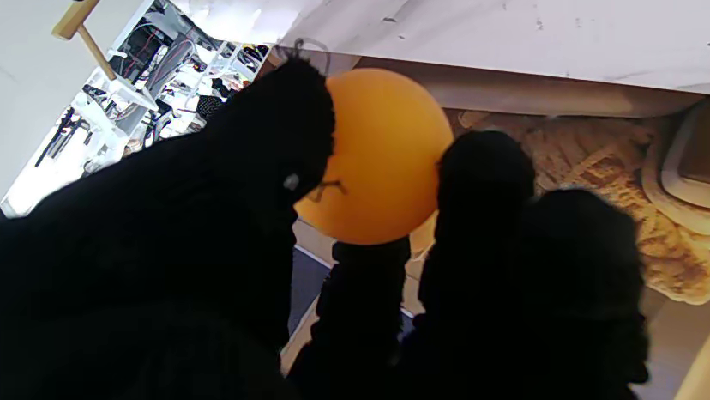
[request] For the spot at 665,263 and the held ball at pixel 379,154, whose distance to the camera is larger? Reply in plain English.
[reply] The spot at 665,263, it's more distant.
[request] Tell me the distance from the viewpoint to the spot at 572,19. Reply in plain English.
[reply] Looks like 37.9cm.
[request] the spot at 508,36 or the spot at 430,117 nearer to camera
Reply in plain English.
[reply] It looks like the spot at 430,117 is nearer.
[request] Please tell me the depth of the spot at 442,91 as seen from the camera. Reply in plain English.
[reply] It's 66.0cm away.
[request] Quick one: depth of the spot at 153,49? Reply in plain English.
[reply] Maybe 332.6cm.
[request] Need depth of the spot at 183,102 from the camera. Reply in plain English.
[reply] Around 372.5cm.
